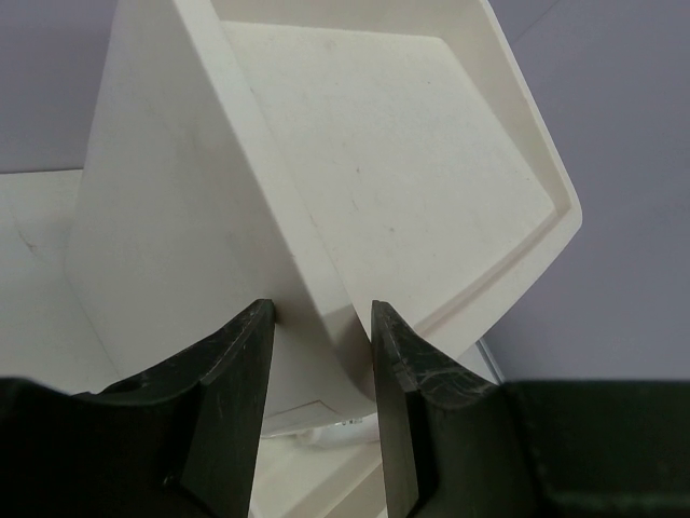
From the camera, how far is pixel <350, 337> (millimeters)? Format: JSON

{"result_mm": 138}

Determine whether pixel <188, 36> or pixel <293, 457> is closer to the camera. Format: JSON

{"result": "pixel <188, 36>"}

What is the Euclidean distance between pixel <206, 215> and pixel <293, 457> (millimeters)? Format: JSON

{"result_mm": 280}

